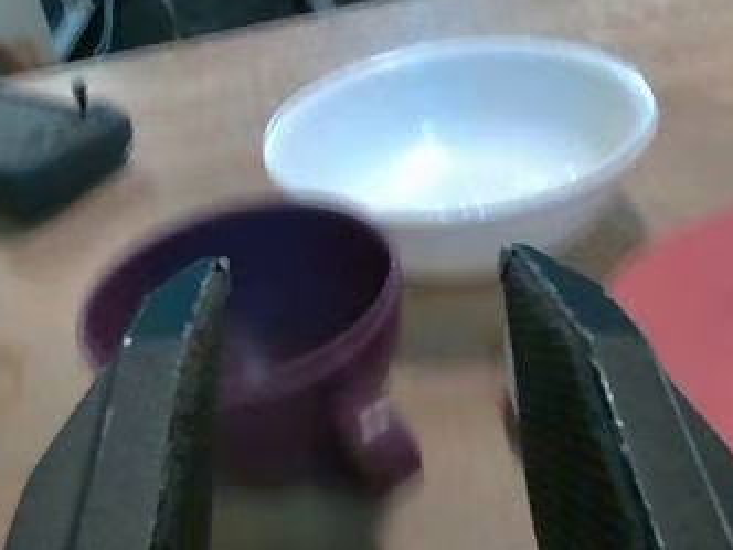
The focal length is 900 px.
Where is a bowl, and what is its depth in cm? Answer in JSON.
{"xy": [475, 146], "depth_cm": 41.4}
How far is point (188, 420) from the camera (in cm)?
7.9
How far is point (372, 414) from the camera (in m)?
0.23
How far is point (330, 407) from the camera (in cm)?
22.9
